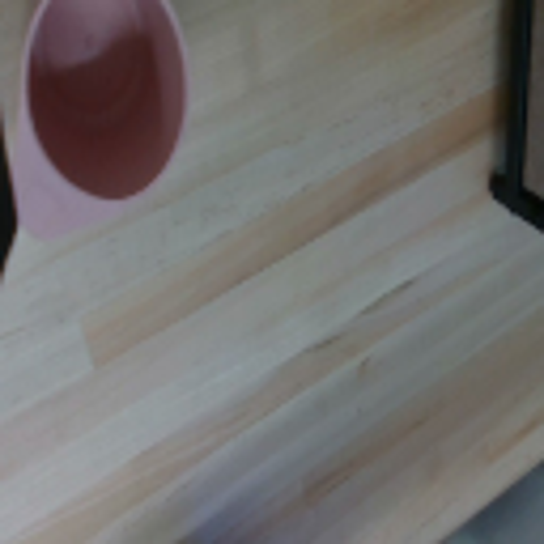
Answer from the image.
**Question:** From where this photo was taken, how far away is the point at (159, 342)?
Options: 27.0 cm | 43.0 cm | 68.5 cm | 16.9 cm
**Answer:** 43.0 cm

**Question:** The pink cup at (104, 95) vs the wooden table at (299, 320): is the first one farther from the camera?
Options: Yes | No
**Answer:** No

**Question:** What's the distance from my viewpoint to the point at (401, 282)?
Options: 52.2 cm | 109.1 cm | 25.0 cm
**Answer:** 52.2 cm

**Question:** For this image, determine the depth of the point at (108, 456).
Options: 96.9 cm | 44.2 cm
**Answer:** 44.2 cm

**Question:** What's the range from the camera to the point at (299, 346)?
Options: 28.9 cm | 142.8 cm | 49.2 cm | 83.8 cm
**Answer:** 49.2 cm

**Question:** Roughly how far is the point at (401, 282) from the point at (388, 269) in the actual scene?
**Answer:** 2.1 cm

